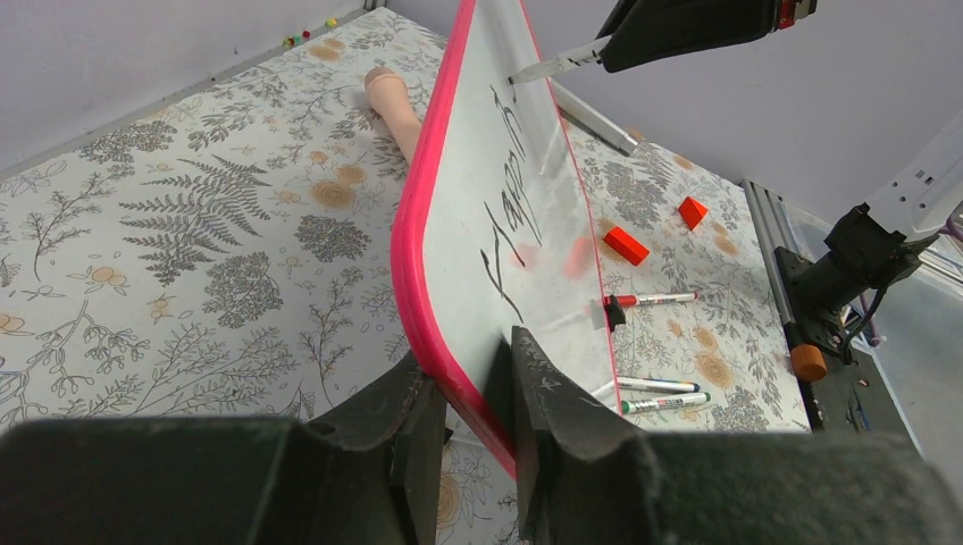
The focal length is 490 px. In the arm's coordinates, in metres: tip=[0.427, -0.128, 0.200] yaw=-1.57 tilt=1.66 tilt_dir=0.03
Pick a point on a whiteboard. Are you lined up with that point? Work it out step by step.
Whiteboard: at (493, 237)
Where the gripper would land if it went straight down: (476, 339)
Gap right in the picture ≈ 0.001 m
Gap up in the picture ≈ 0.032 m
Picture right, in the arm's axes = (cos(yaw), sin(yaw)) = (cos(-1.57), sin(-1.57)) = (0.001, -1.000)
Picture up, in the arm's axes = (-sin(yaw), cos(yaw)) = (1.000, 0.001)
Move = gap right · picture right + gap up · picture up = 0.001 · (0.001, -1.000) + 0.032 · (1.000, 0.001) = (0.032, -0.001) m
New position = tip + move = (0.427, -0.128) + (0.032, -0.001) = (0.459, -0.129) m
Distance to move = √(0.032² + (-0.001)²) = 0.032 m
Lined up (within 0.02 m)? 0.032 ≥ 0.02, so no
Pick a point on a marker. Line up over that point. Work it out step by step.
Marker: at (673, 402)
Where the gripper would land if it went straight down: (476, 339)
Gap right in the picture ≈ 0.244 m
Gap up in the picture ≈ 0.136 m (measured in the arm's xy plane; from this camera angle, the point appears below the landing spot)
Picture right, in the arm's axes = (cos(yaw), sin(yaw)) = (cos(-1.57), sin(-1.57)) = (0.001, -1.000)
Picture up, in the arm's axes = (-sin(yaw), cos(yaw)) = (1.000, 0.001)
Move = gap right · picture right + gap up · picture up = 0.244 · (0.001, -1.000) + 0.136 · (1.000, 0.001) = (0.136, -0.244) m
New position = tip + move = (0.427, -0.128) + (0.136, -0.244) = (0.563, -0.372) m
Distance to move = √(0.136² + (-0.244)²) = 0.279 m
Lined up before the move (within 0.02 m)? 0.279 ≥ 0.02, so no
